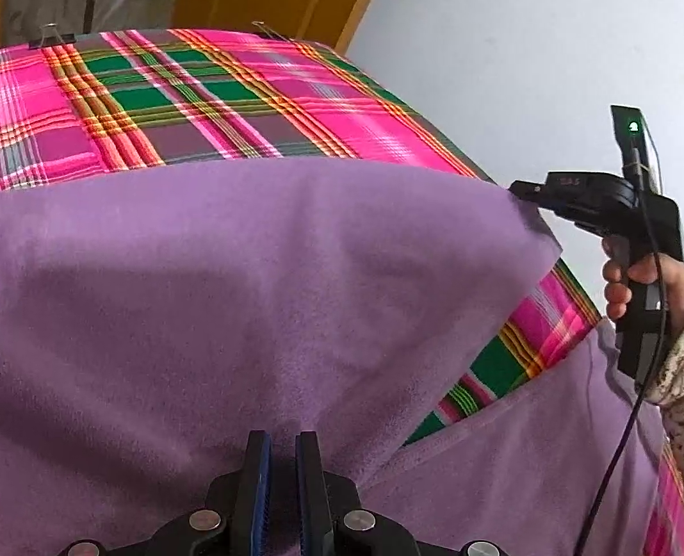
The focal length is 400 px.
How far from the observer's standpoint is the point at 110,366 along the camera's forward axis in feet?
0.361

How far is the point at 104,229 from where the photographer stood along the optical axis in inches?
5.49

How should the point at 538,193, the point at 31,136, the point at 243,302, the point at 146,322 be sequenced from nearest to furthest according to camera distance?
the point at 146,322
the point at 243,302
the point at 31,136
the point at 538,193

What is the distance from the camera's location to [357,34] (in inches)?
42.50

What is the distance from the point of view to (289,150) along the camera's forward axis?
25.2 cm

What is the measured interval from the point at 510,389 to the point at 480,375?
0.023m

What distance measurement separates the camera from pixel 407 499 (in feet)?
0.416

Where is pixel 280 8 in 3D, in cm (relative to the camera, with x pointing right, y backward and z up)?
(-14.0, -93.1, 78.3)

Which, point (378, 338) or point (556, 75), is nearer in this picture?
point (378, 338)

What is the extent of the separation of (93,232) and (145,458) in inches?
3.67

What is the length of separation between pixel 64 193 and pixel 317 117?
0.211m

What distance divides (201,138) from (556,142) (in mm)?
889

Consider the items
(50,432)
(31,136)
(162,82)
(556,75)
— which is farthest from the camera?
(556,75)

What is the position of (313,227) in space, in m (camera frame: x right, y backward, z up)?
(-0.013, -0.189, 0.024)

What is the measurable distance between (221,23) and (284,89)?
1168 mm

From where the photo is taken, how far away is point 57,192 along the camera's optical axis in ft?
0.465

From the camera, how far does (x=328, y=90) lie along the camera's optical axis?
35.7cm

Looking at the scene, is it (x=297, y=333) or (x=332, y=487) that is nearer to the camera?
(x=332, y=487)

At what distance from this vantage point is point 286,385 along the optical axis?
0.134 metres

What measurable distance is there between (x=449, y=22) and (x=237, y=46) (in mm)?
792

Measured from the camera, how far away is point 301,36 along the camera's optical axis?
91.6cm

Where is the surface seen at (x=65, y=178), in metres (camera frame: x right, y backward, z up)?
(-0.137, -0.161, 0.057)

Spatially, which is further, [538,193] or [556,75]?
[556,75]
